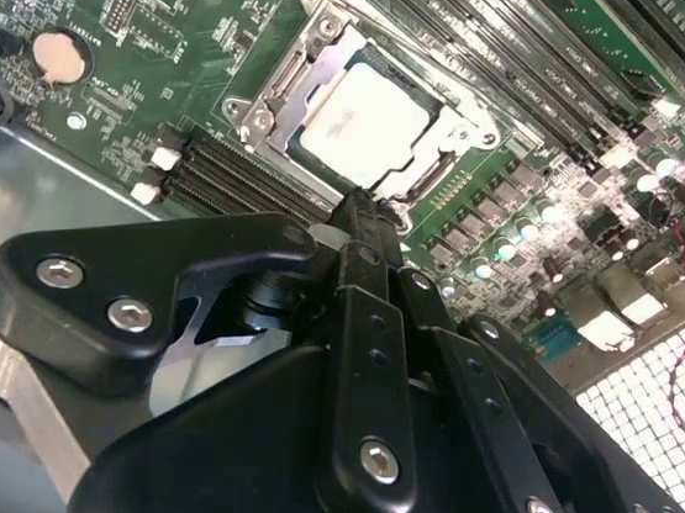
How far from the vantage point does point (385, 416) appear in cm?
7.1

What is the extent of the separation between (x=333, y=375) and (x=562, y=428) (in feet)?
0.165

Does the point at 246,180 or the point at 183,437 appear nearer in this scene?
the point at 183,437

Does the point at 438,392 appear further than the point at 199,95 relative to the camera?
No

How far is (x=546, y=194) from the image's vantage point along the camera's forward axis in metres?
0.224

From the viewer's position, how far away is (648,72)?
0.168m

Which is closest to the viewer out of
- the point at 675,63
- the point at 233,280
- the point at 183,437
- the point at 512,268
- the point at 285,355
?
the point at 183,437

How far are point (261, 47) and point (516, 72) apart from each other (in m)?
0.101

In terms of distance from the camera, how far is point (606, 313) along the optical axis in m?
0.227

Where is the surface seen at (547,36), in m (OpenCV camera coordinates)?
(0.077, -0.083, 0.184)

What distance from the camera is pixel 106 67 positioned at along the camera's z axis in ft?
0.637

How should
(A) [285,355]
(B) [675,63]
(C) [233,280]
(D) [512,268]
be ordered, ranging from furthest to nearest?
1. (D) [512,268]
2. (B) [675,63]
3. (C) [233,280]
4. (A) [285,355]

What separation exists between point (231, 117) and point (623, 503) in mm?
183

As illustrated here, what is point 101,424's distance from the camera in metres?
0.064

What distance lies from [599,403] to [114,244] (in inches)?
9.21

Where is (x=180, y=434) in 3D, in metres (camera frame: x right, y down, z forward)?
(-0.020, 0.022, 0.061)

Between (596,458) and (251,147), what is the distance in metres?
0.168

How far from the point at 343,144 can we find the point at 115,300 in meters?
0.147

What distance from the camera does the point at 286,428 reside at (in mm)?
69

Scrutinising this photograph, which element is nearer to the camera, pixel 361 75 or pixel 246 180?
pixel 361 75

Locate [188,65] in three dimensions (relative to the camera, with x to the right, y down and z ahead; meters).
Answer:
(-0.062, -0.077, 0.194)

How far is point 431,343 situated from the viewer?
0.101 metres

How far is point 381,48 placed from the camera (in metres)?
0.186
